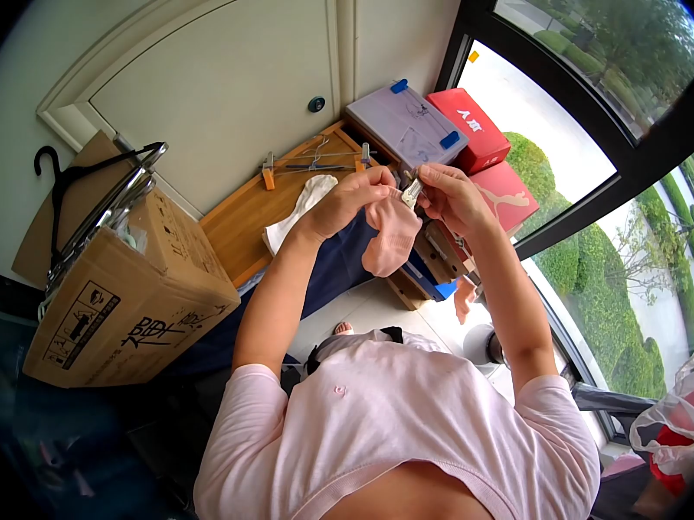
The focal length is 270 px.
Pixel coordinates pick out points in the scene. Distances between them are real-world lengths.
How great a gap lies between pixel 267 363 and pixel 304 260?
5.65 inches

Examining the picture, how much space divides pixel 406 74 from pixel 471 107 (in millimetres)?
240

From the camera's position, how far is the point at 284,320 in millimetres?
323

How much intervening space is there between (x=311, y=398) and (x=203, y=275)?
29.9 cm

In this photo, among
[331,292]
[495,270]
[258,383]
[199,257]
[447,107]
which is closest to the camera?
[258,383]

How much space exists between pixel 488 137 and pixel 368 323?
0.971 metres

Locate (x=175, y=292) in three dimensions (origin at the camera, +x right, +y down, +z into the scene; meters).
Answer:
(-0.257, 0.052, 0.340)

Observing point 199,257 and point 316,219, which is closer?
point 316,219

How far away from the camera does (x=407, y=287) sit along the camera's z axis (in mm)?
1215

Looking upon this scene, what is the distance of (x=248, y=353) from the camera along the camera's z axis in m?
0.311

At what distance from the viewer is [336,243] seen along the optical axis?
715 mm

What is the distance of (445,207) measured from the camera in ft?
1.109

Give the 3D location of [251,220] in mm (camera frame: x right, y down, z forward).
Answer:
(-232, -94, 614)

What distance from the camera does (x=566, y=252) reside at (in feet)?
11.810

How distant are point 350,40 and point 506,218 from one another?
64.7 cm

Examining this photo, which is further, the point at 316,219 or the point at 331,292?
the point at 331,292

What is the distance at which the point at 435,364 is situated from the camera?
0.321 m

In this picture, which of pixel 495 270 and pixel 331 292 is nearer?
pixel 495 270

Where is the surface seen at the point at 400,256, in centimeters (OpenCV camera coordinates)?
(7.2, -0.5, 35.9)

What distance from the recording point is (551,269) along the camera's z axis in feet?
12.056

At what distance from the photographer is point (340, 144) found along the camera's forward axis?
26.54 inches

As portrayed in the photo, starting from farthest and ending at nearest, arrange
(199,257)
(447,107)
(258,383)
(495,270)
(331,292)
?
(331,292) > (447,107) > (199,257) > (495,270) > (258,383)

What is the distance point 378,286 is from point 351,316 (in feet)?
0.649
